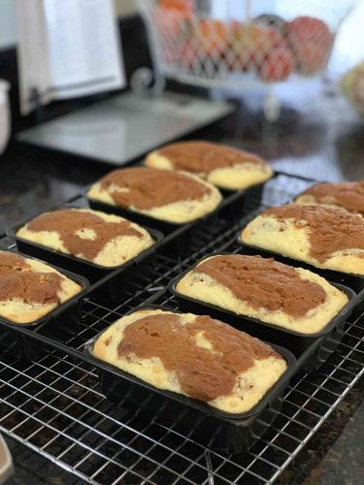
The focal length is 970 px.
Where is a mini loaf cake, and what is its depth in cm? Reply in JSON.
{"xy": [192, 358], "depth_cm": 47.6}
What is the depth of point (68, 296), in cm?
54.0
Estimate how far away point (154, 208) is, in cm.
64.0
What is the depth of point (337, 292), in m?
0.537
